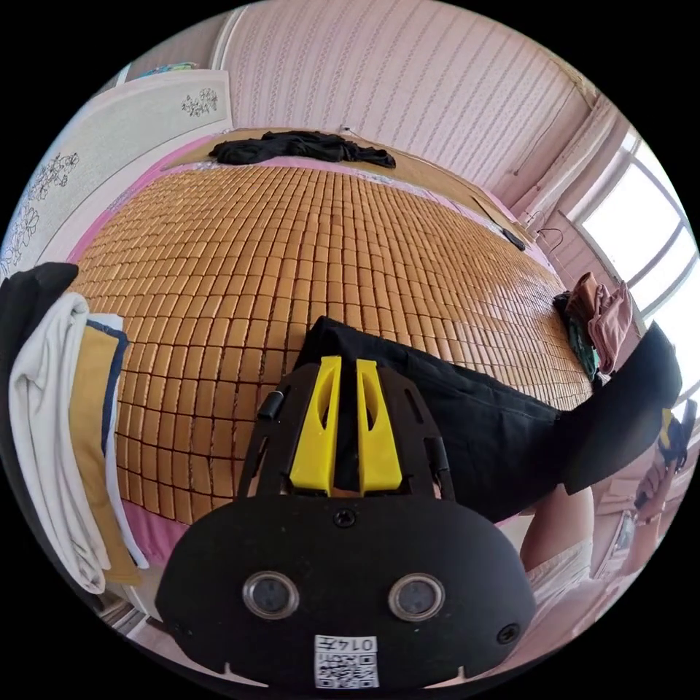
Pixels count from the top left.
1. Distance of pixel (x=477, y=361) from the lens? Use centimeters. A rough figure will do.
33 cm
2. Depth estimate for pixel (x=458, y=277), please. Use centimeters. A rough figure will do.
42 cm
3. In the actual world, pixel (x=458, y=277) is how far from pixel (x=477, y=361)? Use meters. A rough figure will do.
0.22 m
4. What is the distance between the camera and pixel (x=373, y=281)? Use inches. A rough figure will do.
13 in
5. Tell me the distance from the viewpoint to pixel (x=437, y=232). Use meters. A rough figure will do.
0.50 m
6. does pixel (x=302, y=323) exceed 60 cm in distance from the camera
no
